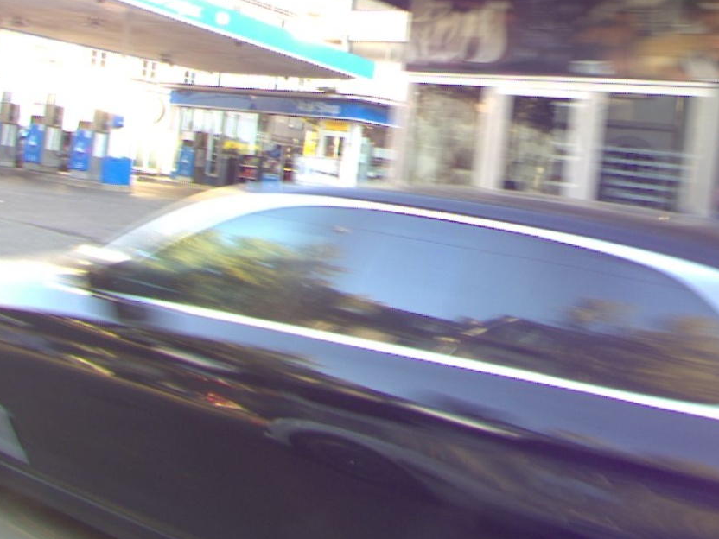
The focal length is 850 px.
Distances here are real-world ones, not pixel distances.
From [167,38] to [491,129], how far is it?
57.5 ft

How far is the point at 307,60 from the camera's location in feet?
78.7

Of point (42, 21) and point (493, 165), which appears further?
point (42, 21)

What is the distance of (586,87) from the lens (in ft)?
24.1

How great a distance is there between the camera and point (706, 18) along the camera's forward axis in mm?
6553

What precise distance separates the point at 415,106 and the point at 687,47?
2955 millimetres

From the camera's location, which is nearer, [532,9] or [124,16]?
[532,9]

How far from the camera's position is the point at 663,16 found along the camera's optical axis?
6.73 meters

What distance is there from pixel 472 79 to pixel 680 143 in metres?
6.08

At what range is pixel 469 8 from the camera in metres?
8.15

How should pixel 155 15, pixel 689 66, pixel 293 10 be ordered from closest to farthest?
1. pixel 689 66
2. pixel 155 15
3. pixel 293 10

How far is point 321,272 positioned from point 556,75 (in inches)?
209

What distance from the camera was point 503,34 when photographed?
792cm

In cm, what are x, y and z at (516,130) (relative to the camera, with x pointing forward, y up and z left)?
(1142, 182, -213)

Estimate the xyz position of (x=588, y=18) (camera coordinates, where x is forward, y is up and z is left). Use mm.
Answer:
(7287, 2157, -2033)

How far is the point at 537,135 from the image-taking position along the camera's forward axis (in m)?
12.2

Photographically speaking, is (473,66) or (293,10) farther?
(293,10)

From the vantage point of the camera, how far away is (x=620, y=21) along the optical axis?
7082 millimetres

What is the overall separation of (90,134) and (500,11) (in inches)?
637

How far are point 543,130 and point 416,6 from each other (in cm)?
455

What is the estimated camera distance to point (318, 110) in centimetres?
2688

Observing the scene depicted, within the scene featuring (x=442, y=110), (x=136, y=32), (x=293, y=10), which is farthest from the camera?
(x=293, y=10)

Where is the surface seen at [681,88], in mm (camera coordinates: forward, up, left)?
(6698, 1441, -2668)
